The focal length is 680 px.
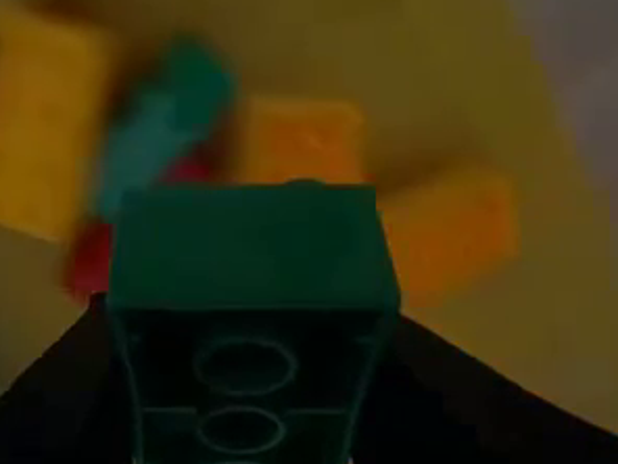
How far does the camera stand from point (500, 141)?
0.267m

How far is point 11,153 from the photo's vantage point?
7.34 inches

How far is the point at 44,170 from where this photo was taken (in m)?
0.190

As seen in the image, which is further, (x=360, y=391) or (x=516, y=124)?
(x=516, y=124)

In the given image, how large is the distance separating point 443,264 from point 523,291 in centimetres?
5.9

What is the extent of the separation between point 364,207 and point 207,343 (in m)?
0.026

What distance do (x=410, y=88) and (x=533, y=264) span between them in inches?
3.64

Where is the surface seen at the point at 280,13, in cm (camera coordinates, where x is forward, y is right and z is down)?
(23.2, -1.0, -7.5)

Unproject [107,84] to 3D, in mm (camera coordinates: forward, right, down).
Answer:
(189, -58, -43)

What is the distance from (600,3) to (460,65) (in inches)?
1.97

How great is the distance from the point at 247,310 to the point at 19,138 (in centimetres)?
13.7

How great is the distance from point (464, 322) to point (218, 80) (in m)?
0.155

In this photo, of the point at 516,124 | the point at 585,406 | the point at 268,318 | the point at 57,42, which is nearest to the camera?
the point at 268,318

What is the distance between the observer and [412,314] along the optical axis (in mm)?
293

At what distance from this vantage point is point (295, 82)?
0.243 meters

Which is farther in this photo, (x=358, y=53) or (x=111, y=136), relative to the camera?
(x=358, y=53)

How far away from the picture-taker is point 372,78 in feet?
0.815

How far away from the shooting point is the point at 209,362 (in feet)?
0.274

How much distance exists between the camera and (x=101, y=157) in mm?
205

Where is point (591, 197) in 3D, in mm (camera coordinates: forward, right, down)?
(285, 107, -14)

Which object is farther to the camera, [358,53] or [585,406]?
[585,406]

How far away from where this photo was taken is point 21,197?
0.630 feet

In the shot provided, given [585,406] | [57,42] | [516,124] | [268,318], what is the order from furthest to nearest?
[585,406], [516,124], [57,42], [268,318]
